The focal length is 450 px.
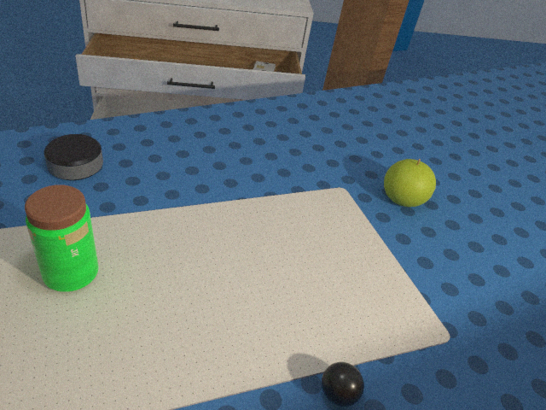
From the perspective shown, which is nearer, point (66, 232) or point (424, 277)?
point (66, 232)

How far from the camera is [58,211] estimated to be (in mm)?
457

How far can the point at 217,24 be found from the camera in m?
1.498

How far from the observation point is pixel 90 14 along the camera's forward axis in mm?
1446

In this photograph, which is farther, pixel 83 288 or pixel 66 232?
pixel 83 288

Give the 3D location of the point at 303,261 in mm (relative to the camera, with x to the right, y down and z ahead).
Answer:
(40, 77, 617)

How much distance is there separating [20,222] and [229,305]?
0.313 metres

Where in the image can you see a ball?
[342, 383]

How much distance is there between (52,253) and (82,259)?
0.035 metres

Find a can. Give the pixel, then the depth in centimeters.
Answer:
(73, 156), 66.5 centimeters

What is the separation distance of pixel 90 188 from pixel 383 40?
1.315 meters

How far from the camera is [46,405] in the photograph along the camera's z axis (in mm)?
424

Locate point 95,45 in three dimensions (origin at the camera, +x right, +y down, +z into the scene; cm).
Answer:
(-61.8, -55.3, 153.1)

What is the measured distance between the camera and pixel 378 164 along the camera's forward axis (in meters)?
0.827

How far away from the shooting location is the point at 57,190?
48.1cm

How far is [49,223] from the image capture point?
0.447m

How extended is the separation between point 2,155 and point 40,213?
1.072 ft

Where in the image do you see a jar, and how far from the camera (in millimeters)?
(61, 237), 460 millimeters

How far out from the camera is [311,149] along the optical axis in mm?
835

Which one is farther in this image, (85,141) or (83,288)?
(85,141)
